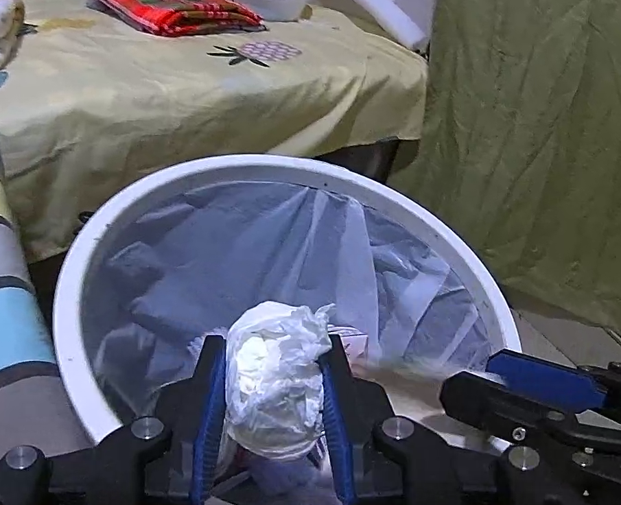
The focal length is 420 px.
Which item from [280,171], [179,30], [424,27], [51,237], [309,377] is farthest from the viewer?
[424,27]

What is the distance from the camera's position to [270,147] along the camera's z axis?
26.38 inches

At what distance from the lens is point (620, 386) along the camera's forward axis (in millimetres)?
141

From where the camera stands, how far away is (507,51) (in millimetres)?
777

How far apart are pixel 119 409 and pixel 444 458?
0.145 meters

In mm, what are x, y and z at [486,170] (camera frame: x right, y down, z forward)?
(406, -184, 903)

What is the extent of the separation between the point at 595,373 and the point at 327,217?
0.671 ft

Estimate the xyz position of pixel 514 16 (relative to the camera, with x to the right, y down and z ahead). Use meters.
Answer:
(0.451, -0.499, 0.734)

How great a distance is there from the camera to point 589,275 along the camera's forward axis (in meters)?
0.895

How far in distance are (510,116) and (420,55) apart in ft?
0.821

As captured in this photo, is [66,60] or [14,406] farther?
[66,60]

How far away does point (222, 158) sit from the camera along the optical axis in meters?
0.268

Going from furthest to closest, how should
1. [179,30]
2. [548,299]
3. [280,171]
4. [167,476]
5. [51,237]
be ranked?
[548,299], [179,30], [51,237], [280,171], [167,476]

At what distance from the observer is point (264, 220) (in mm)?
294

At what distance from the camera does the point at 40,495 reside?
0.055 m

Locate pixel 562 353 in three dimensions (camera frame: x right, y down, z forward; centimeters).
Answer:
(70.1, 28.2, 100.2)

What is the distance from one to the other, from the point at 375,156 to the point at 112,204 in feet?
2.659

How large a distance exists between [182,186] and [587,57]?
878 millimetres

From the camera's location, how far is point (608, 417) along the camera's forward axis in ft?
0.458

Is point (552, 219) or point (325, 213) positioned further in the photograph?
point (552, 219)

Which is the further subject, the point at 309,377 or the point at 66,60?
the point at 66,60

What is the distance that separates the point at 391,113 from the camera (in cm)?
82.4

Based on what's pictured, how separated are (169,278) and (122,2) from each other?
0.716 metres
